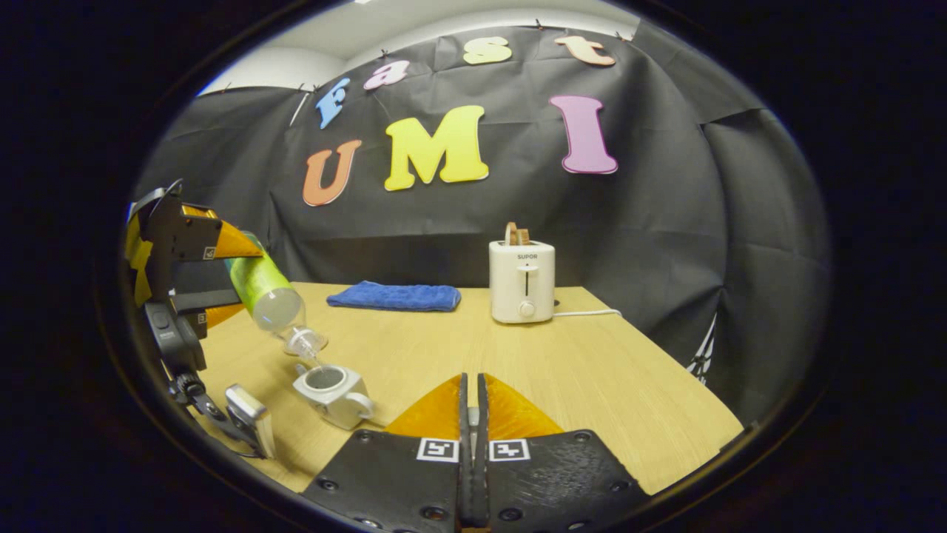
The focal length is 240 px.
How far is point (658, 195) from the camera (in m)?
0.47
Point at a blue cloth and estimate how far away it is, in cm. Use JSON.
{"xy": [370, 295], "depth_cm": 59.1}
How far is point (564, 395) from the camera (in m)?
0.22
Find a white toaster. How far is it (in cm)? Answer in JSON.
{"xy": [521, 261], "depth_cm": 41.6}
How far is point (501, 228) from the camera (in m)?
0.64
